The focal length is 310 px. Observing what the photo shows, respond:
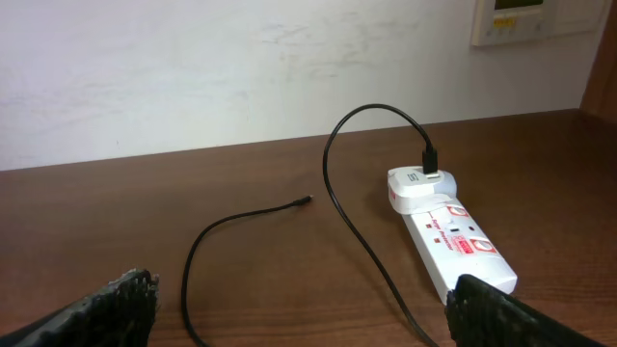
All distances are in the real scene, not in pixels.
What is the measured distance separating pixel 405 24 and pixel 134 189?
1.744 ft

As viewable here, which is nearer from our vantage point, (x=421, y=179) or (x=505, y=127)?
(x=421, y=179)

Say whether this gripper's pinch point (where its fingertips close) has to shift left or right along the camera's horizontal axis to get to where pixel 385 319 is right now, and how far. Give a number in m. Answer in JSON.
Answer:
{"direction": "right", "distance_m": 0.069}

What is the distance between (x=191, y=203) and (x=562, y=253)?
45.1cm

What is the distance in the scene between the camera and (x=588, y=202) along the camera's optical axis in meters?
0.372

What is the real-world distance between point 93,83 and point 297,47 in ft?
1.216

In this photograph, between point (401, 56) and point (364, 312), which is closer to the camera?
point (364, 312)

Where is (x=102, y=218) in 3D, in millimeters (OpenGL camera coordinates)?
(-292, -66, -446)

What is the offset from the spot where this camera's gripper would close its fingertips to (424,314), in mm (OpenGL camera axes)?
(103, -88, -173)

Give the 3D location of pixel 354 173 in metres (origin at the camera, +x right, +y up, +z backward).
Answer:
(0.075, -0.002, -0.484)

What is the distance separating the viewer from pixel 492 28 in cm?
53.1

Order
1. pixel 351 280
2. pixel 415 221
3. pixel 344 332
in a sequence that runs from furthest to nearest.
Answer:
pixel 415 221
pixel 351 280
pixel 344 332

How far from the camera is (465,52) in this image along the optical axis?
0.559 meters

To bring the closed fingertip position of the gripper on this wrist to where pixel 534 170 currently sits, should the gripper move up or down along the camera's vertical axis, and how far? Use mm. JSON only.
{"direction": "up", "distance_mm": 38}

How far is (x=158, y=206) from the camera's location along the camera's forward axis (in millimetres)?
459

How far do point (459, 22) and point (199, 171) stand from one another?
51.8cm

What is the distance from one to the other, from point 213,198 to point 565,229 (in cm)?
44.0

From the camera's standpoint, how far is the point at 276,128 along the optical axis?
0.616 metres

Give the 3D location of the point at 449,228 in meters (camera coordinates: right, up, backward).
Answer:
(0.147, -0.057, -0.318)

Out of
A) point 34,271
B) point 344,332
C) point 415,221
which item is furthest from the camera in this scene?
point 34,271

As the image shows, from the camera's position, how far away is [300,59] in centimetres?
55.4

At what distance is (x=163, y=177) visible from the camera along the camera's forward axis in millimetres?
537

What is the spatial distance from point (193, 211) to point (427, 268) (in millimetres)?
311

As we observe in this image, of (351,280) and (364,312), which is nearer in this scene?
(364,312)

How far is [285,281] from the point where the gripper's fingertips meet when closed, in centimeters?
23.3

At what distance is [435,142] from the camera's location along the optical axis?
0.553m

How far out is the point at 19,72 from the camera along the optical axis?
1.780ft
